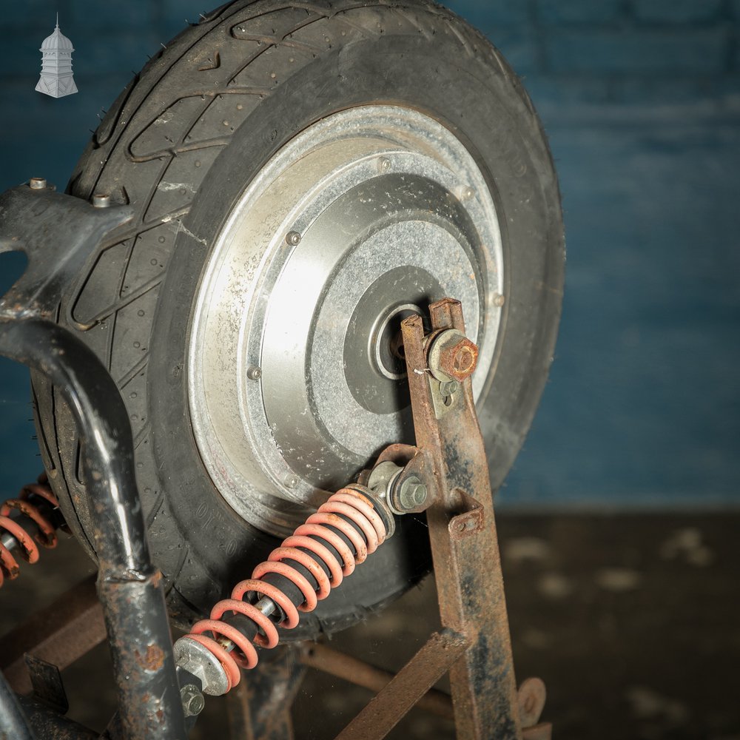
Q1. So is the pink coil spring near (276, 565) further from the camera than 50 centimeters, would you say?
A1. Yes

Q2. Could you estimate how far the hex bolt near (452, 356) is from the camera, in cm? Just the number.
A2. 93.5

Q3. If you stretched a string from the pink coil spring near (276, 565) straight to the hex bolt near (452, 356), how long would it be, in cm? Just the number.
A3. 17.4

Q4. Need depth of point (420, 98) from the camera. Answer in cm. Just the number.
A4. 99.0

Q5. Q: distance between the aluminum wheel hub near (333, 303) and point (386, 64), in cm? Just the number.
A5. 16.1

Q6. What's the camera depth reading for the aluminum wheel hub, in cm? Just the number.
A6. 94.0

